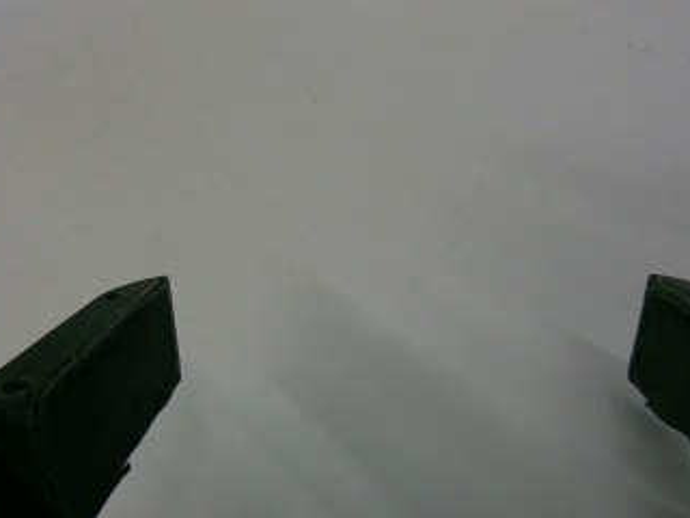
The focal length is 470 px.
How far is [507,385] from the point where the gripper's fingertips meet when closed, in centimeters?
4.7

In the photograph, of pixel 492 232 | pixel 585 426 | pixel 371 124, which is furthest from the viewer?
pixel 371 124

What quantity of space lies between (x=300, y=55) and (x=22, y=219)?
0.141m

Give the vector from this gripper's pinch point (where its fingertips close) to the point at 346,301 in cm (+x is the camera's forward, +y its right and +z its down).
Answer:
(4.0, -1.2, 0.7)

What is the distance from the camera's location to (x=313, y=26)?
0.224 meters

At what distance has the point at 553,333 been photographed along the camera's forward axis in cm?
13.2

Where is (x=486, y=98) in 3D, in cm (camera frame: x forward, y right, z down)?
(17.8, 5.5, -6.2)

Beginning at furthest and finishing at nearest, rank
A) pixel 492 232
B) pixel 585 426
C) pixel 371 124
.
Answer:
pixel 371 124 → pixel 492 232 → pixel 585 426

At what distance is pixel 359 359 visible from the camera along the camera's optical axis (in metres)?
0.142

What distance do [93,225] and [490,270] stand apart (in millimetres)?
156

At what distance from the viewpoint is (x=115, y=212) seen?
0.193 metres

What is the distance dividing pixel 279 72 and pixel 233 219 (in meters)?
0.079

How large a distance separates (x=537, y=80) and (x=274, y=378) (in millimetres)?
145

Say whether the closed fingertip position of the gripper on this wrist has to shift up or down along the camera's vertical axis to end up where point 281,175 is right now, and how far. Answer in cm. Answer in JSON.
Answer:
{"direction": "up", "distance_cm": 3.9}

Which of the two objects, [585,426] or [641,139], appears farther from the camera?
[641,139]

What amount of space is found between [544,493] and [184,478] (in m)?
0.099

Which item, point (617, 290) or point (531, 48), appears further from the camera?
point (531, 48)

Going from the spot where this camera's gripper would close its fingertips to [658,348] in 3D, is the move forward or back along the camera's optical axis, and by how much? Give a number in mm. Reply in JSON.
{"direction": "back", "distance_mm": 28}

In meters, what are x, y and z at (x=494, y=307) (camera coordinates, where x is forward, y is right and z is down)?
(0.140, 0.045, 0.015)

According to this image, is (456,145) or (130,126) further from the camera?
(130,126)

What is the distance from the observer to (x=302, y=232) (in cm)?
16.9

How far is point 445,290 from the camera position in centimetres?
14.6

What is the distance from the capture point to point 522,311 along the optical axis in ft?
0.450

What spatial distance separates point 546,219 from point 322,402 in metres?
0.091

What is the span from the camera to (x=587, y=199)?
148mm

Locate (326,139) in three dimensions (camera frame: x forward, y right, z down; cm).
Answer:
(18.7, -0.7, -4.8)

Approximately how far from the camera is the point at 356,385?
5.46 inches
